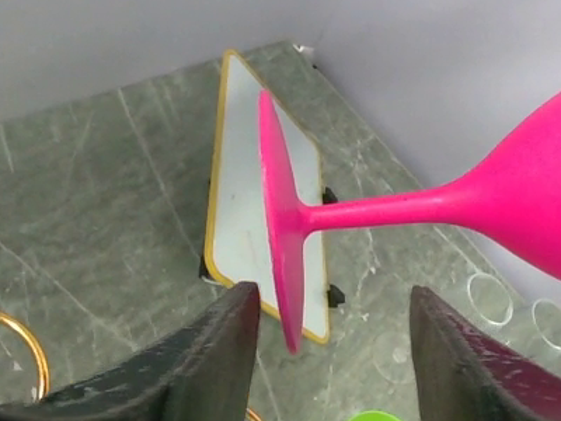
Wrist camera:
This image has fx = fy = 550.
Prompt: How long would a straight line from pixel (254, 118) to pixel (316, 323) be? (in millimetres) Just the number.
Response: 240

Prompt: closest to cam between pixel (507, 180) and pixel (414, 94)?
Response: pixel (507, 180)

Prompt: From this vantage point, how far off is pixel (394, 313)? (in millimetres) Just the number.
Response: 701

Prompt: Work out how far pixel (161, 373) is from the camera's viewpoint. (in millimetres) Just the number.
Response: 88

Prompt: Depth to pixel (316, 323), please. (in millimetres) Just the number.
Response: 599

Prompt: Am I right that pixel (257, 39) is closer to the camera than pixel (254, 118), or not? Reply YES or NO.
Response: NO

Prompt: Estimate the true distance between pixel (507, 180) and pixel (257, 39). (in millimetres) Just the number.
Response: 757

